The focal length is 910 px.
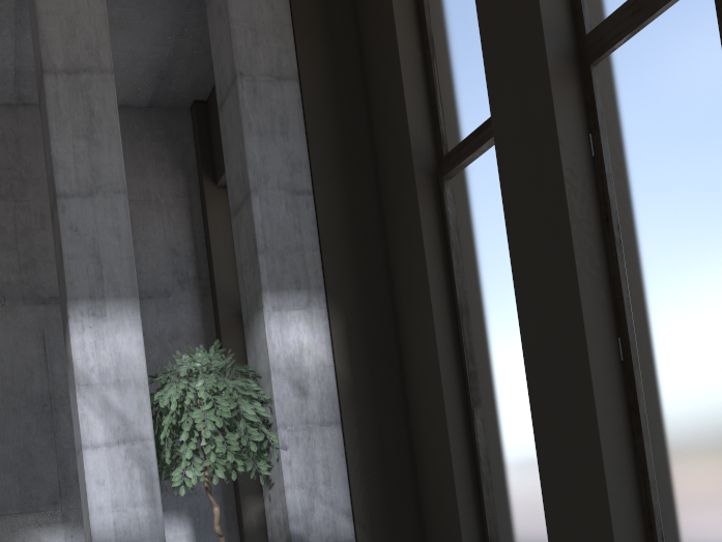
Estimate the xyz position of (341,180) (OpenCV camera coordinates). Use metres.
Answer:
(-0.13, -0.55, 5.90)

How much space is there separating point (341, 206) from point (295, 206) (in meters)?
0.30

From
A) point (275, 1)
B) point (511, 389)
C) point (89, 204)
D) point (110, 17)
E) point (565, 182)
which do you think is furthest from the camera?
point (110, 17)

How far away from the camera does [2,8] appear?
721cm

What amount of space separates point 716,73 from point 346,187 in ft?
8.73

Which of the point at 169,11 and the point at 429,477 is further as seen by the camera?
the point at 169,11

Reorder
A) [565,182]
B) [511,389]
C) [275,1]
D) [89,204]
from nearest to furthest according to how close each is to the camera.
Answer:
[565,182], [511,389], [89,204], [275,1]

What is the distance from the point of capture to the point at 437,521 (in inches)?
209

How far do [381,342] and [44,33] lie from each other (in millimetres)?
2665

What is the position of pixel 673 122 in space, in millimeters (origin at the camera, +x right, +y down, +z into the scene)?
(1226, -563, 3840)

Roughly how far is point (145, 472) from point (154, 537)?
374 millimetres

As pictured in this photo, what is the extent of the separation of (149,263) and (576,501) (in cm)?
573

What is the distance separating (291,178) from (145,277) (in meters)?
3.44

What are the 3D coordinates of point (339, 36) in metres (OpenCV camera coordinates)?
(-0.15, -1.46, 6.16)

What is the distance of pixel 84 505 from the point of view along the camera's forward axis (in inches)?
199

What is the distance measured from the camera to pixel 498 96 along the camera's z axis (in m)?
4.66

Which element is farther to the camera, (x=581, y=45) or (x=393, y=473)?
(x=393, y=473)

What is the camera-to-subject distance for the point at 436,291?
5368mm

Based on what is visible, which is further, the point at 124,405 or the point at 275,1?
the point at 275,1

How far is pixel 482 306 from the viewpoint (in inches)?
205

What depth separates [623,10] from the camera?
4090mm

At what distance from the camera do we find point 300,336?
553 centimetres

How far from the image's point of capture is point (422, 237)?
5435mm
